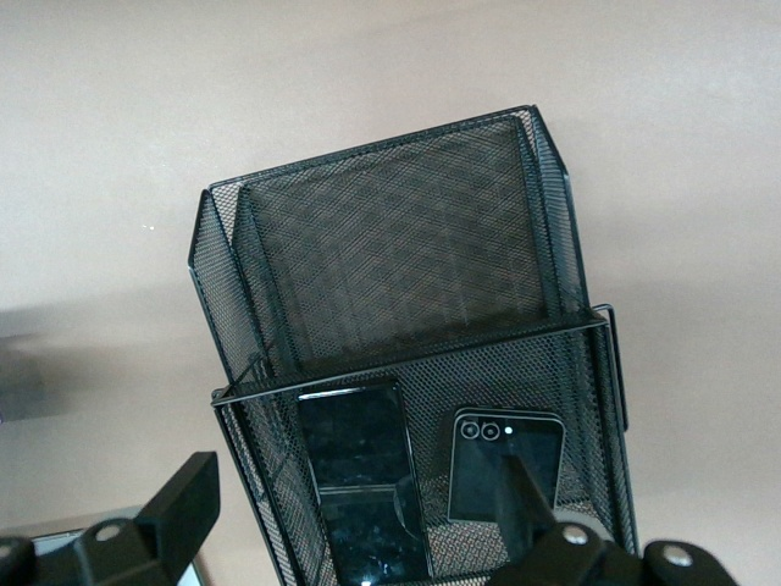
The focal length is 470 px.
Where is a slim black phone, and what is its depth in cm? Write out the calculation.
Location: (361, 477)
Opposite edges: (315, 492), (414, 475)
Apparent span = sqrt((414 - 315)^2 + (492 - 475)^2) = 100 px
Physical span: about 7.1 cm
Distance = focal length * physical span / apparent span = 470 * 7.1 / 100 = 33.4 cm
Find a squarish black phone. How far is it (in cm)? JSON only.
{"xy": [476, 470], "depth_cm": 31.6}
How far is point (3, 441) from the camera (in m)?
0.491
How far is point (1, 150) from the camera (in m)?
0.418
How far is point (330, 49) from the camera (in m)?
0.385
